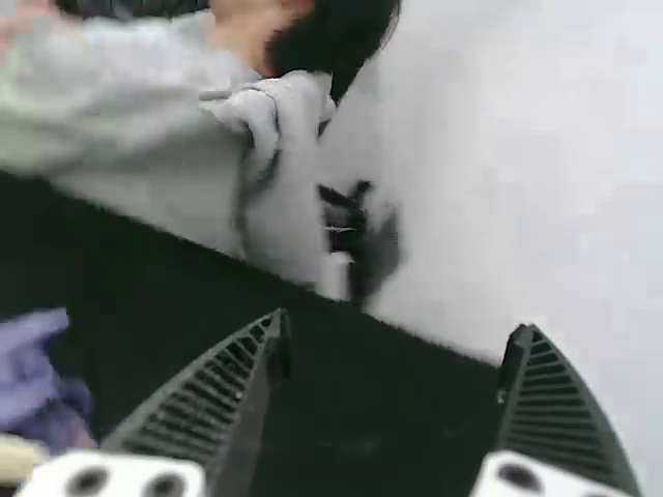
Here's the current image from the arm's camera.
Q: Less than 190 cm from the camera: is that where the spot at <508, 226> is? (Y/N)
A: Y
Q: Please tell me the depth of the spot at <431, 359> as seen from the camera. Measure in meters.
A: The depth is 0.562 m.
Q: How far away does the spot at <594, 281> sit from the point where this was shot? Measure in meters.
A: That's 0.666 m.
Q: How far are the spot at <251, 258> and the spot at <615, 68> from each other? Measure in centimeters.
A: They're about 63.3 cm apart.
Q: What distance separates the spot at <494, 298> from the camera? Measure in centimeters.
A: About 84.9 cm.
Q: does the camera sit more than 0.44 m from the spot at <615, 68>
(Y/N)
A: Y
